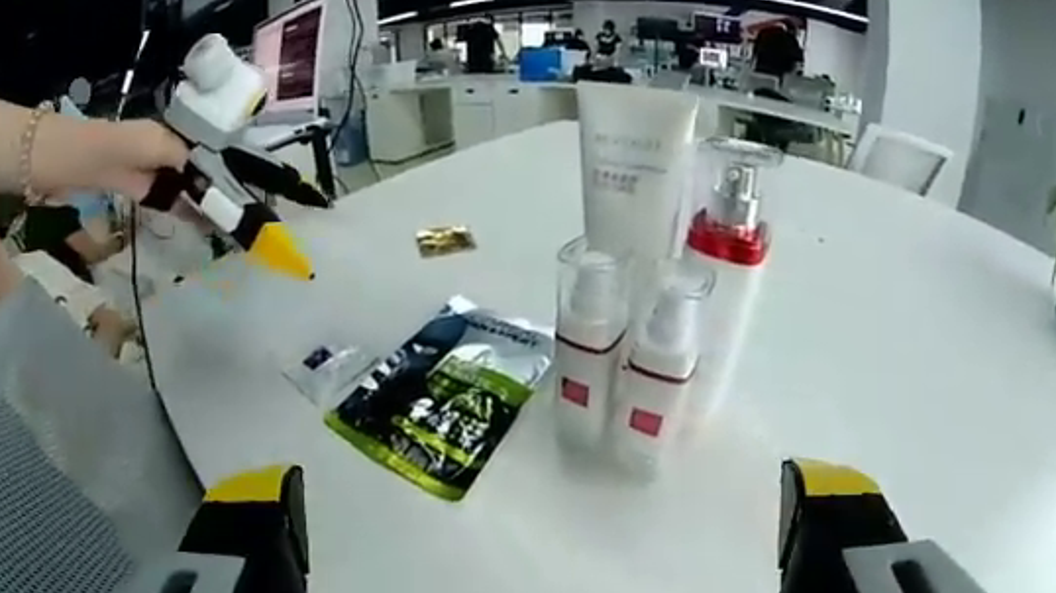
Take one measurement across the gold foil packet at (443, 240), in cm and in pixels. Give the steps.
Real size ~ 6.5 cm
Edges: (417, 245), (471, 236)
Size in pixels = sqrt((471 - 417)**2 + (245 - 236)**2) = 55 px
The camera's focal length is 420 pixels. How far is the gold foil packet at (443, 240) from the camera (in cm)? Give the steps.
Depth = focal length * real size / size in pixels = 420 * 6.5 / 55 = 49.6 cm
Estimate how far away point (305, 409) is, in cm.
25.1
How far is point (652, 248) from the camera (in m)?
0.20
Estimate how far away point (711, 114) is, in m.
2.10
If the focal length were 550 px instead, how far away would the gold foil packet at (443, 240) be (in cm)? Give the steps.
Depth = focal length * real size / size in pixels = 550 * 6.5 / 55 = 65.0 cm
